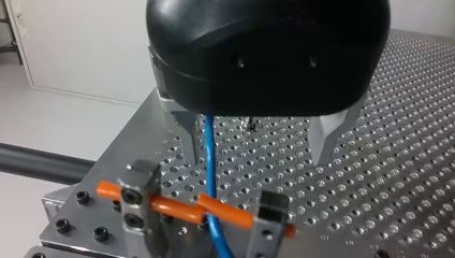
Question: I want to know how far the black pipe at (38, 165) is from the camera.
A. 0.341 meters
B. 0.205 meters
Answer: A

